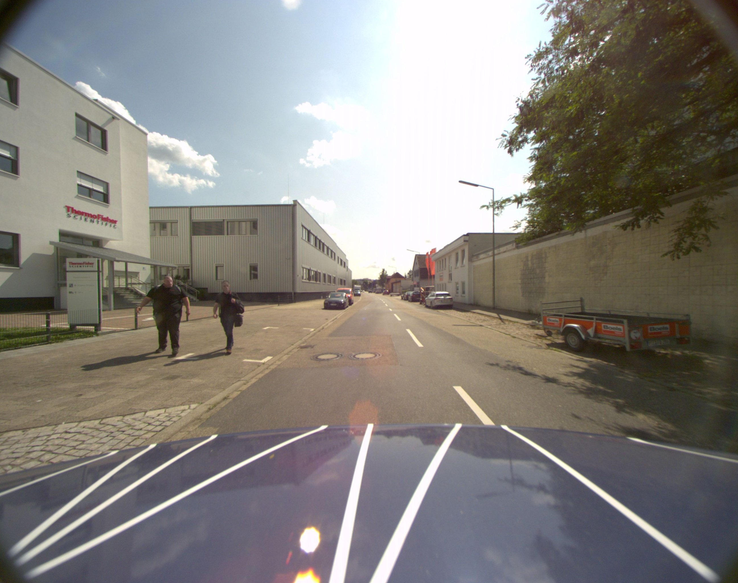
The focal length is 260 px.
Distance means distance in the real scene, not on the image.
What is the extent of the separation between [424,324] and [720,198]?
901 cm

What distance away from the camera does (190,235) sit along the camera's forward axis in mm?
28190

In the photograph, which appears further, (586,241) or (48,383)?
(586,241)

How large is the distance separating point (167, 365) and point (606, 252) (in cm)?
1400

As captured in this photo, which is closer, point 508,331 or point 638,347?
point 638,347

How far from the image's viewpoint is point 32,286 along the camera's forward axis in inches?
554

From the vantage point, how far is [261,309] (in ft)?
66.9

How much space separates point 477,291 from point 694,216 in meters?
16.5

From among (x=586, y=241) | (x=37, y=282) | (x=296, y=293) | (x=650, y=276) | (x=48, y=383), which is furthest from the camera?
(x=296, y=293)

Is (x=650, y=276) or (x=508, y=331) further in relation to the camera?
(x=508, y=331)

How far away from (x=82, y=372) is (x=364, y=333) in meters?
7.26

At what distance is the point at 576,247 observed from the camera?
10.8m

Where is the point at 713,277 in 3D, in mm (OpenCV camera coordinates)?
(8524, -340, 6368)

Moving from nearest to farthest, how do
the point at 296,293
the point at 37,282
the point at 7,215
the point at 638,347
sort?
the point at 638,347 → the point at 7,215 → the point at 37,282 → the point at 296,293

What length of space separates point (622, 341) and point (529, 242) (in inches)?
407

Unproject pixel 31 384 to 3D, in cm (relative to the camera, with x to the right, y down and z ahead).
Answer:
(-583, 161, 453)

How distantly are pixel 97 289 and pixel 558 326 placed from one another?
14.1 m

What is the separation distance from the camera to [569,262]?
11264mm

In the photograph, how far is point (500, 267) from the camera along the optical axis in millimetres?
17762

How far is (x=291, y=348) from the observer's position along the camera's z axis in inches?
310

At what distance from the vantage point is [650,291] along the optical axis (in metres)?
7.89

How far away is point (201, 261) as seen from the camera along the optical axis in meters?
28.3

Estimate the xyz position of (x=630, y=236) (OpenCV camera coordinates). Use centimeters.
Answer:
(859, -179, 850)
